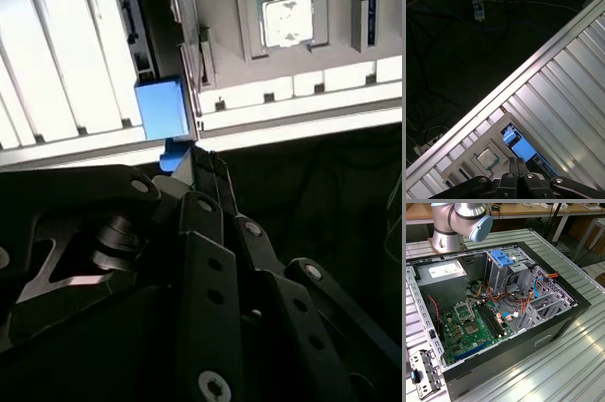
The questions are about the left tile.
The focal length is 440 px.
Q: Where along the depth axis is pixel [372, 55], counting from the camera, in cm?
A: 33.4 cm
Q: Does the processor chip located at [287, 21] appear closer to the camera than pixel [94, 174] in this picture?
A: no
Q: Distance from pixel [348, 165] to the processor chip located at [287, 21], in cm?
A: 109.8 cm
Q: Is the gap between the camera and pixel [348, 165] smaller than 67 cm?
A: no
